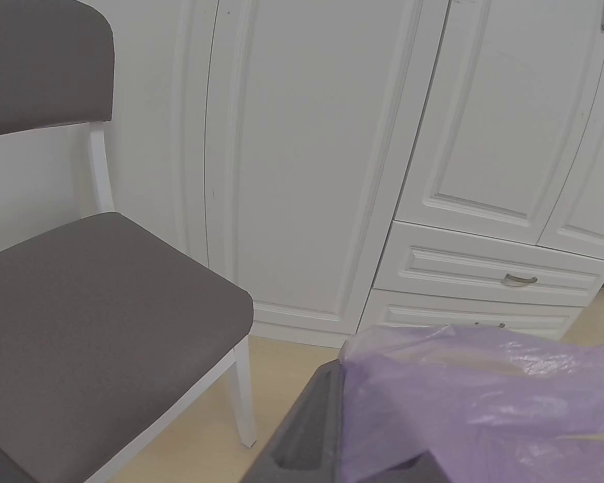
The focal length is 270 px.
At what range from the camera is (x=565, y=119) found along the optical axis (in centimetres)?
36.3

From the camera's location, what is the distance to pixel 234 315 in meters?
0.286

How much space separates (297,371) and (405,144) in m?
0.624

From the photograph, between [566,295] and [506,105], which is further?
[566,295]

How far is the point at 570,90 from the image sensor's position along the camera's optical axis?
12.98 inches

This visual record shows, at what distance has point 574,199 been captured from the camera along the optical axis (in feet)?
1.451

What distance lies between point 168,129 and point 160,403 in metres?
0.489

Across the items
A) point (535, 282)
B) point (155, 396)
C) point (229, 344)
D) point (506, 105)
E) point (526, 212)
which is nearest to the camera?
point (155, 396)

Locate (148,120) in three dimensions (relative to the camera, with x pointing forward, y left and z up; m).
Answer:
(0.487, 0.322, 0.241)

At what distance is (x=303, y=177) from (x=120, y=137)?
0.418m

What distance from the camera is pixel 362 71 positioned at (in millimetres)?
400

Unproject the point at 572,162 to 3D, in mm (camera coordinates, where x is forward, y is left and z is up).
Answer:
(402, -606, 177)

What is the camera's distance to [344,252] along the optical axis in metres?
0.587

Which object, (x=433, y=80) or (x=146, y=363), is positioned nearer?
(x=146, y=363)

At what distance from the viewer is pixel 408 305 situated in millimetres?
648

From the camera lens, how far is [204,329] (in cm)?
25.9

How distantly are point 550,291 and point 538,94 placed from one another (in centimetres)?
56.2

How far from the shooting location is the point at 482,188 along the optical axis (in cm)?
47.1

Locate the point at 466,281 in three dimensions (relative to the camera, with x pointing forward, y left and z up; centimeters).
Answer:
(58.6, -40.5, -10.4)

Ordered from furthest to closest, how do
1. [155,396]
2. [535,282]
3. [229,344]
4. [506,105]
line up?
[535,282]
[506,105]
[229,344]
[155,396]

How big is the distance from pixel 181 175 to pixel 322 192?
0.979ft

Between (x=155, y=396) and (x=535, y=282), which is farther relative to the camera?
(x=535, y=282)

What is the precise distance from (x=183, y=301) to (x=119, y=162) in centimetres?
45.4
